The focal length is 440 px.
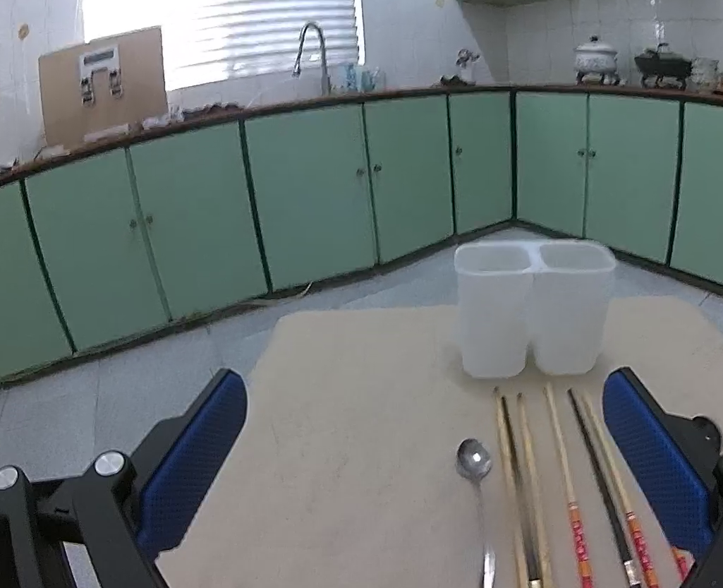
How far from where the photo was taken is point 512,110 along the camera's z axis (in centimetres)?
200.1

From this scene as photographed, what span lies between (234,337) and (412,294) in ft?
2.358

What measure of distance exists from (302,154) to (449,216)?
802 mm

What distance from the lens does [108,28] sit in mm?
1478

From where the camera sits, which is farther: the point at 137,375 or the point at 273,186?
the point at 273,186

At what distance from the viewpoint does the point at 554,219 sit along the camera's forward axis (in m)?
2.014

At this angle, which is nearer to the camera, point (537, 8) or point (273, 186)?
point (273, 186)

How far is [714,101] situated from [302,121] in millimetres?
1568

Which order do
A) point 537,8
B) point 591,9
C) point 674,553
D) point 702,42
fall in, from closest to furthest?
point 674,553
point 702,42
point 591,9
point 537,8

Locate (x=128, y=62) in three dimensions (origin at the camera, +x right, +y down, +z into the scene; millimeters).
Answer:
(-962, -865, 1353)

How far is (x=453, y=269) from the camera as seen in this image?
1895 mm

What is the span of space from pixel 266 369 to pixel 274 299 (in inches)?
52.07

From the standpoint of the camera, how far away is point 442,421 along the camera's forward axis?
14.93 inches

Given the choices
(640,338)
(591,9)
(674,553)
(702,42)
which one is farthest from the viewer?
(591,9)

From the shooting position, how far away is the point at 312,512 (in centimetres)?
30.6

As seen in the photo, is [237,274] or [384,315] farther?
[237,274]

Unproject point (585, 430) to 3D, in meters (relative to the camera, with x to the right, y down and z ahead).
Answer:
(0.191, 0.124, 0.330)

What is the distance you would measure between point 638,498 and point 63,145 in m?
1.907

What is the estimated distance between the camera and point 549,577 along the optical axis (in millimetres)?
219

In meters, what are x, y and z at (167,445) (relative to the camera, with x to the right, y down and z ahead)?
(-0.043, 0.034, 0.085)

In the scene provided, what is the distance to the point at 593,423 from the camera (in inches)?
13.17

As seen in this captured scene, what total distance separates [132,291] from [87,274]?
0.194 meters

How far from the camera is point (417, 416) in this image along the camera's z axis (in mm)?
390
